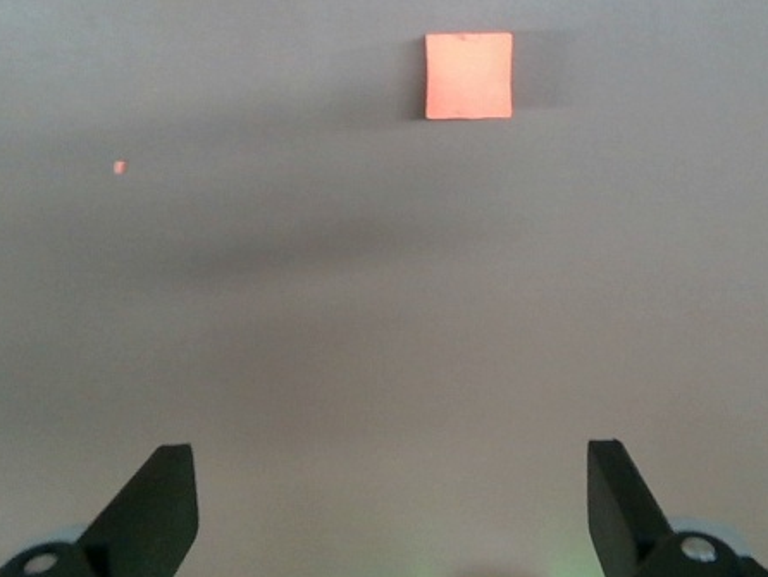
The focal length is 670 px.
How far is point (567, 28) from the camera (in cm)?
51.9
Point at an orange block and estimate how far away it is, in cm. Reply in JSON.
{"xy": [469, 61], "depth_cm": 48.6}
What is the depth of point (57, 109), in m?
0.556
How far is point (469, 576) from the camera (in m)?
0.687
